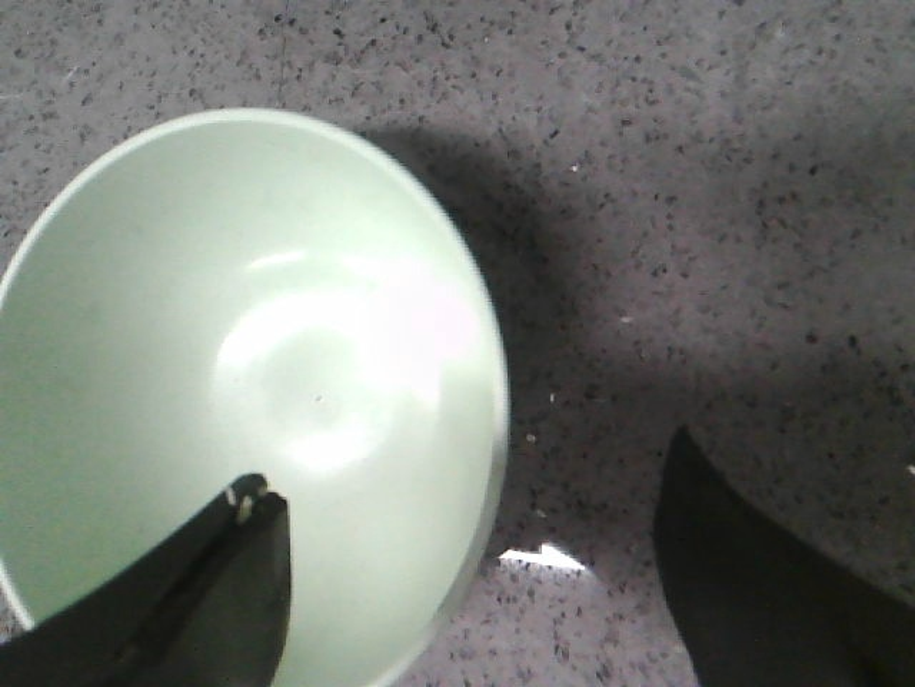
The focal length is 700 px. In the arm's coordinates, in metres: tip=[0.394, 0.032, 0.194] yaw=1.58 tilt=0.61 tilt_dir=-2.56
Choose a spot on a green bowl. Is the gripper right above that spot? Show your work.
Green bowl: pixel (243, 296)
Where the gripper would land: (498, 506)
Offset right in the image ≈ -0.089 m
Offset up in the image ≈ 0.055 m
Image right, in the arm's axes = (cos(yaw), sin(yaw)) = (cos(1.58), sin(1.58)) = (-0.009, 1.000)
Image up, in the arm's axes = (-sin(yaw), cos(yaw)) = (-1.000, -0.009)
Move = offset right * image right + offset up * image up = -0.089 * (-0.009, 1.000) + 0.055 * (-1.000, -0.009) = (-0.054, -0.089) m
Goal = tip + move = (0.394, 0.032) + (-0.054, -0.089) = (0.340, -0.057) m
Distance to move = sqrt((-0.054)^2 + (-0.089)^2) = 0.104 m
Lined up (within 0.02 m)? 0.104 >= 0.02, so no
